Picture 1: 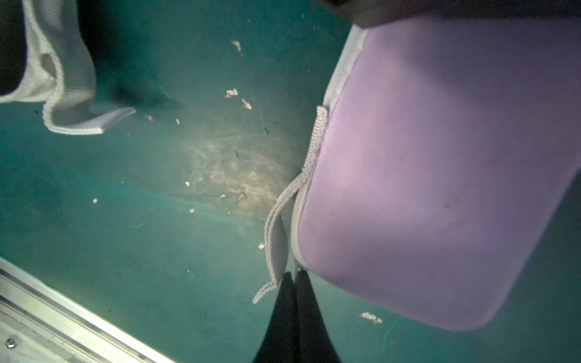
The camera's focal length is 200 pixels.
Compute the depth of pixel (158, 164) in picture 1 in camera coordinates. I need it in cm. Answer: 12.4 cm
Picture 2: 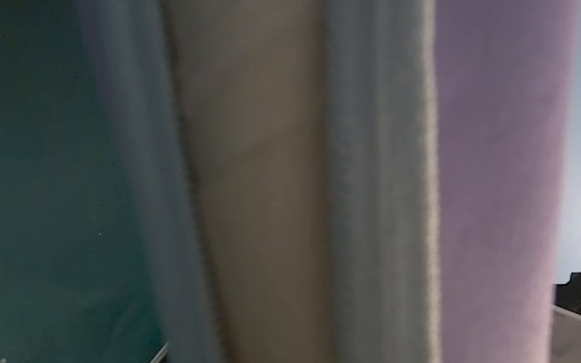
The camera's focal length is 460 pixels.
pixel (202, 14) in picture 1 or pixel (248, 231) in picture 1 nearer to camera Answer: pixel (202, 14) in picture 1
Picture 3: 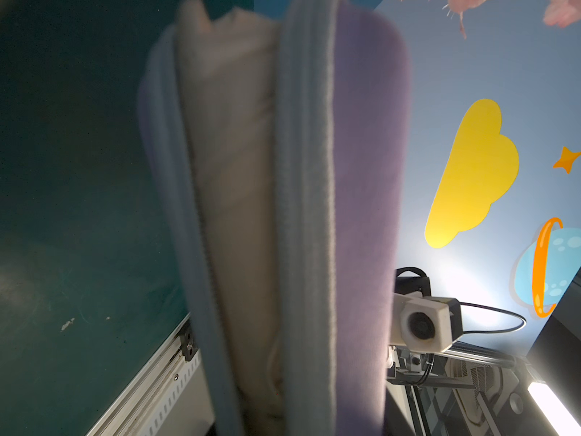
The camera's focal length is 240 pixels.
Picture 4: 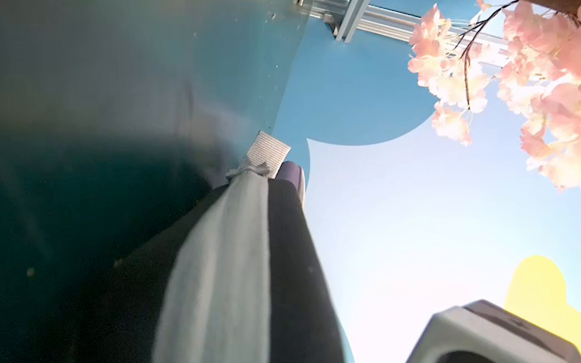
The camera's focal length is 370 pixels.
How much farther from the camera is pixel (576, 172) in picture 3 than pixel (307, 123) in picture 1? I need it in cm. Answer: 49.9 cm
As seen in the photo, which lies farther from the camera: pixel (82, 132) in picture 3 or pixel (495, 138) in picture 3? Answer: pixel (495, 138) in picture 3
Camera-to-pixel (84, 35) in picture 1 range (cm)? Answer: 11.1 cm
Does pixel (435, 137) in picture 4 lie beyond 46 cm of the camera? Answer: yep
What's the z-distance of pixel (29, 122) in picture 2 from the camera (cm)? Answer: 29.6 cm
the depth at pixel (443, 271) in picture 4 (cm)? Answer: 77.1 cm
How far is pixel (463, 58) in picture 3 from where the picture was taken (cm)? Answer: 55.9 cm
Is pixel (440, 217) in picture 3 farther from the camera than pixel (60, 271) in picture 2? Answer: yep
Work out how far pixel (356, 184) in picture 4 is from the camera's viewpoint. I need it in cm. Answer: 75.0 cm
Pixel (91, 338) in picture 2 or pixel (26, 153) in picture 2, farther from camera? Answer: pixel (91, 338) in picture 2
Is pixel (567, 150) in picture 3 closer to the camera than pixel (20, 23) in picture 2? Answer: nope
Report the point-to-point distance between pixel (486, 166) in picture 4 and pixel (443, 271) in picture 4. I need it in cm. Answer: 20.7 cm
